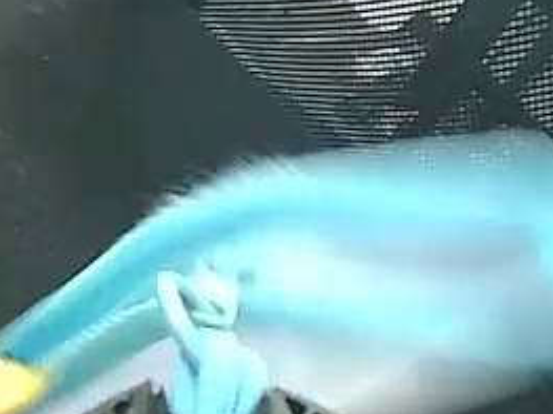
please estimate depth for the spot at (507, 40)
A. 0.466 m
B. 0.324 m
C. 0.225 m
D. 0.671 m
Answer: A
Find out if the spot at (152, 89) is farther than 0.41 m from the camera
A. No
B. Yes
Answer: B
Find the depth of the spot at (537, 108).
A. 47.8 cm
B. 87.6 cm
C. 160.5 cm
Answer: A
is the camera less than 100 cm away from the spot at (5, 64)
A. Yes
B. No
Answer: A
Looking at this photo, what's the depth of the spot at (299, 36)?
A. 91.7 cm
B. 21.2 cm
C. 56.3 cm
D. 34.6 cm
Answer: C
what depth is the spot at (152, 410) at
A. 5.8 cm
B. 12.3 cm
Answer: B
